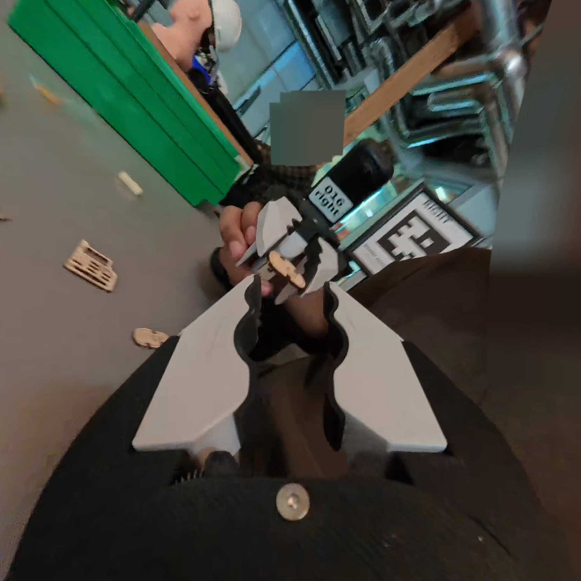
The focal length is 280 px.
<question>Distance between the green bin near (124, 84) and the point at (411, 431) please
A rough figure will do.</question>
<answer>19 inches.</answer>
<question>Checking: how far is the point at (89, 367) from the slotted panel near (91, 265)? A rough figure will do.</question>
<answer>3 inches.</answer>
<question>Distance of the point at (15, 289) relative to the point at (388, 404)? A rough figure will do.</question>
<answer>7 inches.</answer>
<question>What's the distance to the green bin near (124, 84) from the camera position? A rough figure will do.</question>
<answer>15 inches.</answer>
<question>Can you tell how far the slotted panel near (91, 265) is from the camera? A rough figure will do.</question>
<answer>8 inches.</answer>
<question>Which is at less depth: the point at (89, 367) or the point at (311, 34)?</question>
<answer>The point at (89, 367).</answer>
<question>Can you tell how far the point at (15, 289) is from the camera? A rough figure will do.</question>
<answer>6 inches.</answer>
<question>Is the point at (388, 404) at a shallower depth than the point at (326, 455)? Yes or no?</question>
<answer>Yes.</answer>
